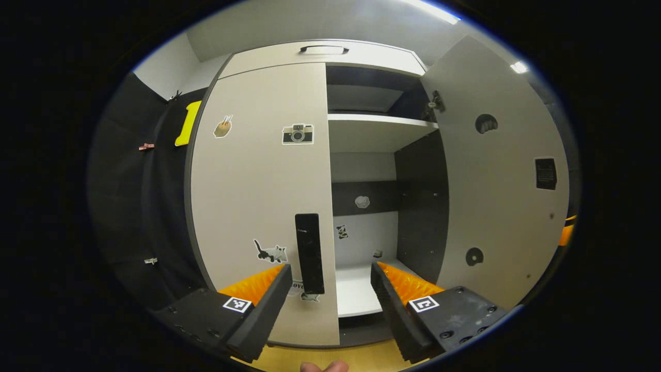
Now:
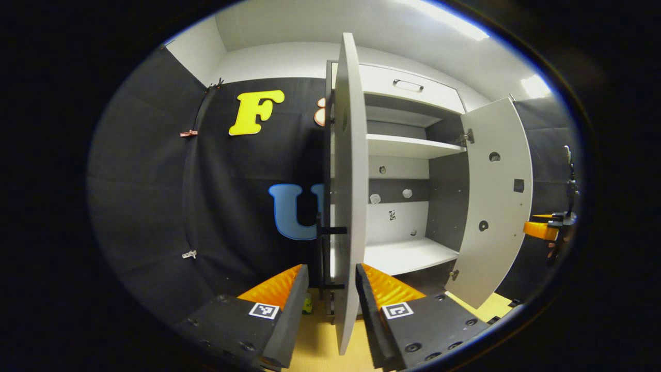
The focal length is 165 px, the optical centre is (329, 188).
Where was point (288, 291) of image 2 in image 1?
on the gripper
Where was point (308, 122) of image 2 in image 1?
hidden
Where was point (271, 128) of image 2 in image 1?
hidden
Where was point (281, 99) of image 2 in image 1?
hidden
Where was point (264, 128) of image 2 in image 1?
hidden
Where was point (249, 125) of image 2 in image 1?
hidden
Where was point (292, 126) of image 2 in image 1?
hidden
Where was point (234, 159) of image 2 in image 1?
[178, 170]
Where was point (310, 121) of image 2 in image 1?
hidden
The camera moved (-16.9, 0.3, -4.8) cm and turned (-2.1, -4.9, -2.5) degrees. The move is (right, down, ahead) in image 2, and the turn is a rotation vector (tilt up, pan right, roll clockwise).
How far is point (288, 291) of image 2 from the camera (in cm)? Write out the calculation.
Match in image 1: it moves with the camera, so can't triangulate
Depth by eye ≈ 8.3 cm
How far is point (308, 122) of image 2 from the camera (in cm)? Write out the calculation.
Match in image 1: hidden, so can't triangulate
Depth by eye ≈ 50.9 cm
